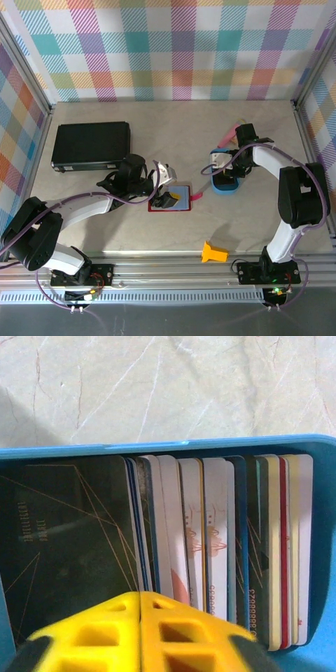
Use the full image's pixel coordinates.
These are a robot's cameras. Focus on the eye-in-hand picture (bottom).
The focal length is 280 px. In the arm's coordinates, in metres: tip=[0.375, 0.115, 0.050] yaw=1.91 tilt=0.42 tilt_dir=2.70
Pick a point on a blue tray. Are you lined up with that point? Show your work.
Blue tray: at (126, 451)
Going straight down, the gripper lands at: (131, 593)
Gap right in the picture ≈ -0.005 m
Gap up in the picture ≈ 0.052 m
Picture right, in the arm's axes = (cos(yaw), sin(yaw)) = (cos(1.91), sin(1.91)) = (-0.333, 0.943)
Picture up, in the arm's axes = (-sin(yaw), cos(yaw)) = (-0.943, -0.333)
Move = gap right × picture right + gap up × picture up = -0.005 × (-0.333, 0.943) + 0.052 × (-0.943, -0.333) = (-0.047, -0.022) m
Target = tip + move = (0.375, 0.115) + (-0.047, -0.022) = (0.328, 0.093) m
Length of the move = √((-0.047)² + (-0.022)²) = 0.052 m
Lined up (within 0.02 m)? 0.052 ≥ 0.02, so no
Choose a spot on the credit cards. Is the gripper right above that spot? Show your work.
Credit cards: at (195, 546)
Going straight down, the gripper lands at: (131, 593)
Gap right in the picture ≈ 0.024 m
Gap up in the picture ≈ 0.017 m
Picture right, in the arm's axes = (cos(yaw), sin(yaw)) = (cos(1.91), sin(1.91)) = (-0.333, 0.943)
Picture up, in the arm's axes = (-sin(yaw), cos(yaw)) = (-0.943, -0.333)
Move = gap right × picture right + gap up × picture up = 0.024 × (-0.333, 0.943) + 0.017 × (-0.943, -0.333) = (-0.024, 0.017) m
Target = tip + move = (0.375, 0.115) + (-0.024, 0.017) = (0.351, 0.132) m
Length of the move = √((-0.024)² + 0.017²) = 0.029 m
Lined up (within 0.02 m)? 0.029 ≥ 0.02, so no
